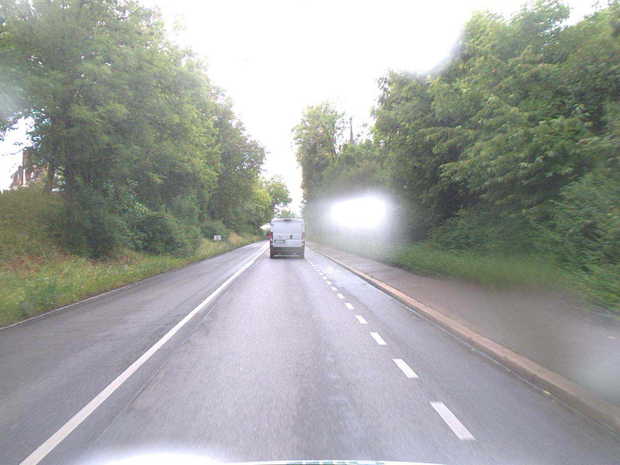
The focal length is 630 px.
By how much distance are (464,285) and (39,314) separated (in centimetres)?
943

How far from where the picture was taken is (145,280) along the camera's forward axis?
22.4 metres

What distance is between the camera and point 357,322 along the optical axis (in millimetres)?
10405

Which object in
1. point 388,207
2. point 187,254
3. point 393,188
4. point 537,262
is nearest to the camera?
point 537,262

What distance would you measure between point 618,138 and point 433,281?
21.3 ft

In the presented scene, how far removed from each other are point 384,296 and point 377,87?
10.6m

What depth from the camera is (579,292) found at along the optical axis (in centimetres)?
947

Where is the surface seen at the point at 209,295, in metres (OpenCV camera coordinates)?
(-2.48, 1.47, 15.36)

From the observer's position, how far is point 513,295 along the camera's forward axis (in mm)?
12184

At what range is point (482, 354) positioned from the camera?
7983 millimetres

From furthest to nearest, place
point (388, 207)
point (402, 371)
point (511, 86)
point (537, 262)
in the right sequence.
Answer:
point (388, 207), point (511, 86), point (537, 262), point (402, 371)

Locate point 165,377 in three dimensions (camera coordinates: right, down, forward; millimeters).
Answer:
(-1543, 1473, 6664)

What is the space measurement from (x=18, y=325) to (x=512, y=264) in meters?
9.72

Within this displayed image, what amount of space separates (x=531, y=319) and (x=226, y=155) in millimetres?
63016

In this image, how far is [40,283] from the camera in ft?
49.4

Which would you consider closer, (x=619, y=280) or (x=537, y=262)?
(x=619, y=280)

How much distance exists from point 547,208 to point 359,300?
14.2ft

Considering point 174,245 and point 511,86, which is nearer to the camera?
point 511,86

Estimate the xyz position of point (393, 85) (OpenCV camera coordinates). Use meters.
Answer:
(2.55, -4.23, 18.96)

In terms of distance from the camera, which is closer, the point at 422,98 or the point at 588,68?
the point at 588,68

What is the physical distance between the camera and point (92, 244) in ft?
82.6

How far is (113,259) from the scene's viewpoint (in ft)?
81.0

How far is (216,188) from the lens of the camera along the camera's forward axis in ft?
236
